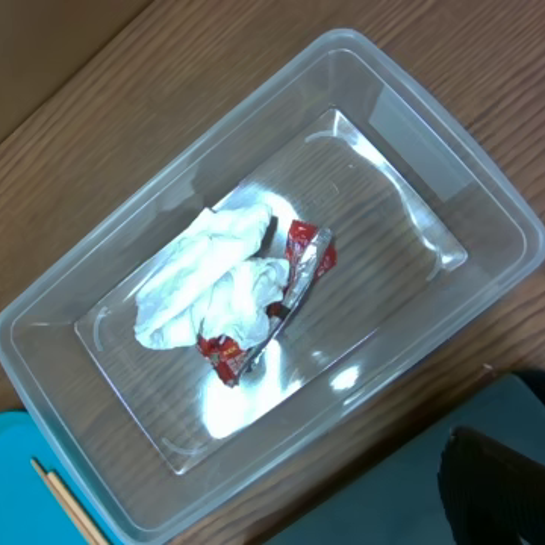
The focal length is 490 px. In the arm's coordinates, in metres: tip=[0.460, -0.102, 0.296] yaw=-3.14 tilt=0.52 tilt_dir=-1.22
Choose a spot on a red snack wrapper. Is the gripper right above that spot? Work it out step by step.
Red snack wrapper: at (218, 348)
Where the gripper would land: (279, 336)
Offset right in the picture ≈ -0.044 m
Offset up in the picture ≈ -0.008 m
Picture right, in the arm's axes = (cos(yaw), sin(yaw)) = (cos(-3.14), sin(-3.14)) = (-1.000, -0.002)
Picture up, in the arm's axes = (-sin(yaw), cos(yaw)) = (0.002, -1.000)
Move = offset right × picture right + offset up × picture up = -0.044 × (-1.000, -0.002) + (-0.008) × (0.002, -1.000) = (0.044, 0.008) m
Target = tip + move = (0.460, -0.102) + (0.044, 0.008) = (0.504, -0.094) m
Distance to move = √(0.044² + 0.008²) = 0.045 m
Lined up (within 0.02 m)? 0.045 ≥ 0.02, so no
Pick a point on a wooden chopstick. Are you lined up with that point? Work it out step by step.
Wooden chopstick: at (64, 497)
Where the gripper would land: (279, 336)
Offset right in the picture ≈ -0.182 m
Offset up in the picture ≈ -0.141 m
Picture right, in the arm's axes = (cos(yaw), sin(yaw)) = (cos(-3.14), sin(-3.14)) = (-1.000, -0.002)
Picture up, in the arm's axes = (-sin(yaw), cos(yaw)) = (0.002, -1.000)
Move = offset right × picture right + offset up × picture up = -0.182 × (-1.000, -0.002) + (-0.141) × (0.002, -1.000) = (0.182, 0.141) m
Target = tip + move = (0.460, -0.102) + (0.182, 0.141) = (0.642, 0.039) m
Distance to move = √(0.182² + 0.141²) = 0.230 m
Lined up (within 0.02 m)? 0.230 ≥ 0.02, so no
